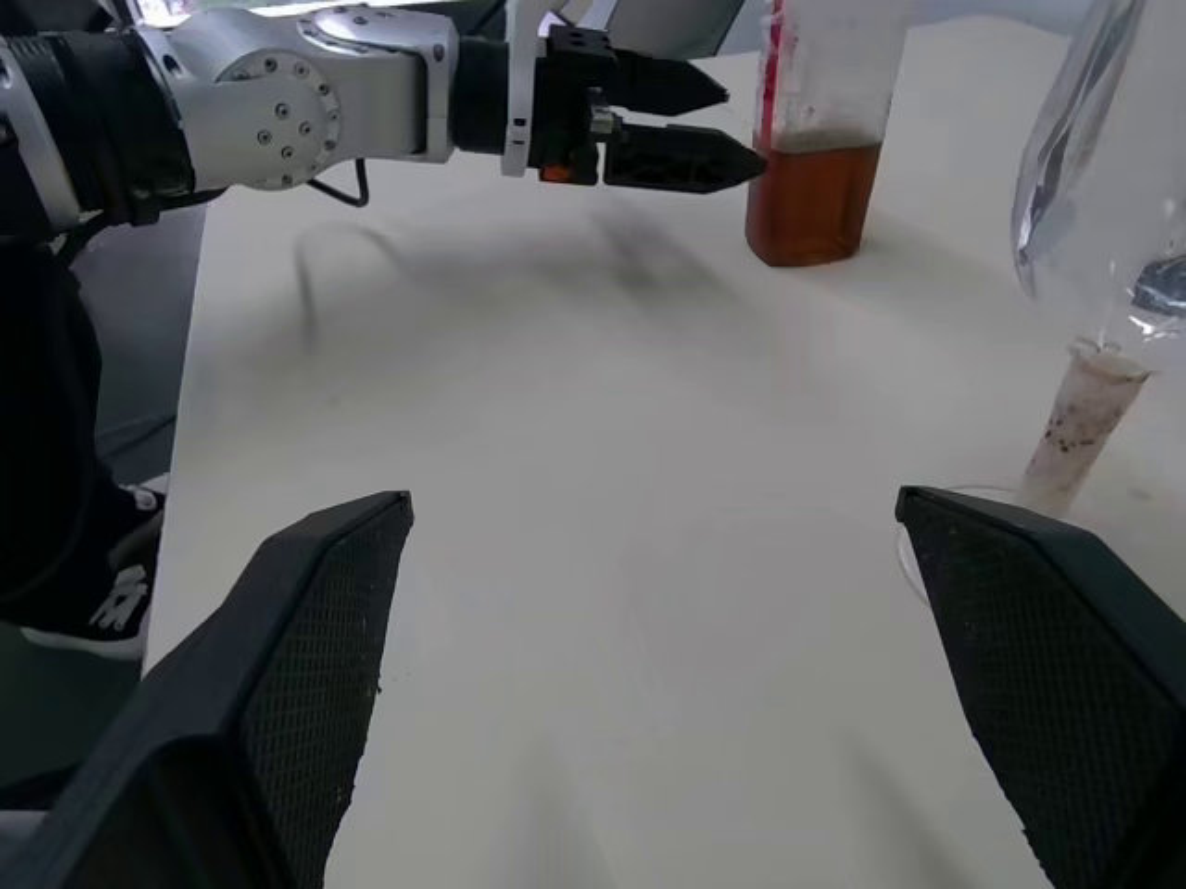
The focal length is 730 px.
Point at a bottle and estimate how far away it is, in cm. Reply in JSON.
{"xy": [829, 50], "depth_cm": 29.6}
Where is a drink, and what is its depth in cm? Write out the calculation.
Position in the image: (808, 204)
Opposite edges: (749, 205), (868, 205)
Size in the image = 868 - 749 = 119 px
True size ≈ 5.5 cm
Distance from the camera = focal length × true size / size in the image = 730 × 5.5 / 119 = 33.7 cm
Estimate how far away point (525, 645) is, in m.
0.21
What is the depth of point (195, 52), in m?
0.27
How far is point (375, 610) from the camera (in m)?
0.09
